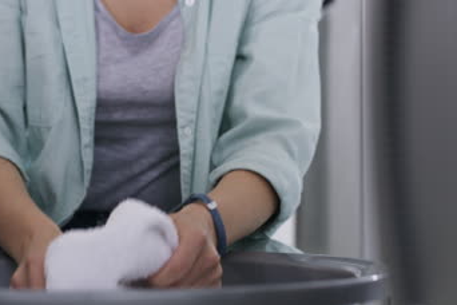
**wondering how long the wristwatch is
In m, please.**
Best guess, 0.070 m.

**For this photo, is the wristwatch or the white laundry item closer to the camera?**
the white laundry item

